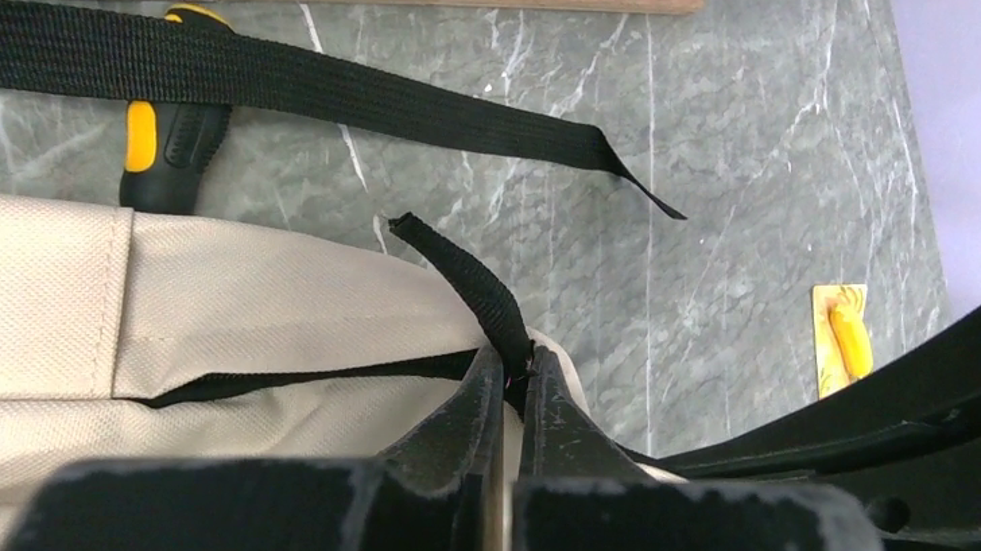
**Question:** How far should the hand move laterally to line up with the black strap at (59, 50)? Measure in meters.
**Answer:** Left by 0.141 m.

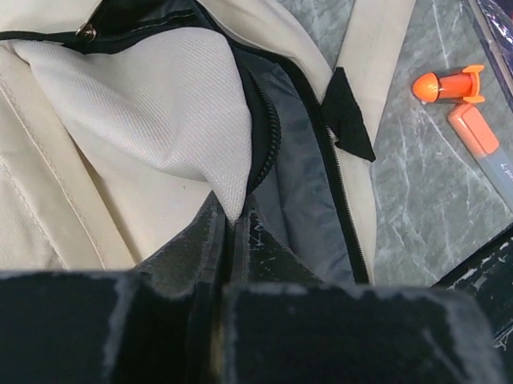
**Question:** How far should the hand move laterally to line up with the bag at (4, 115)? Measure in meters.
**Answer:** Left by 0.133 m.

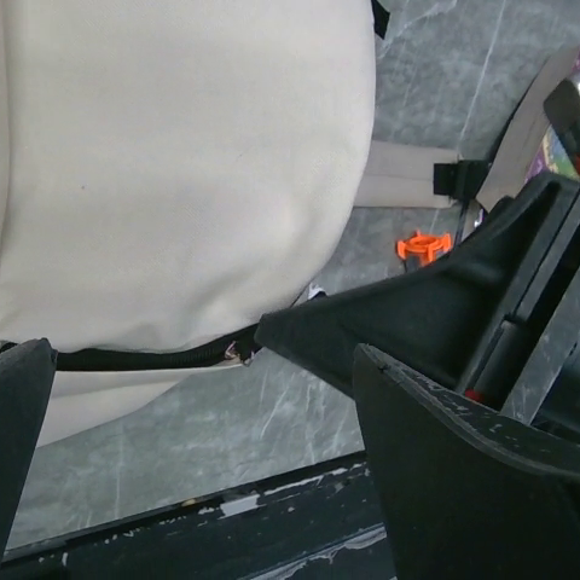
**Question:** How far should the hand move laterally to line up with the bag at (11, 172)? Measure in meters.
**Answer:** Left by 0.076 m.

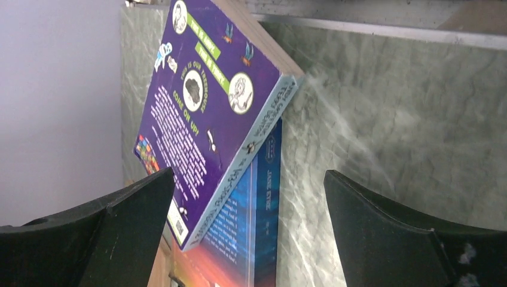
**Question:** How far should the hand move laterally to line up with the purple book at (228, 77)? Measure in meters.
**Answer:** Left by 0.013 m.

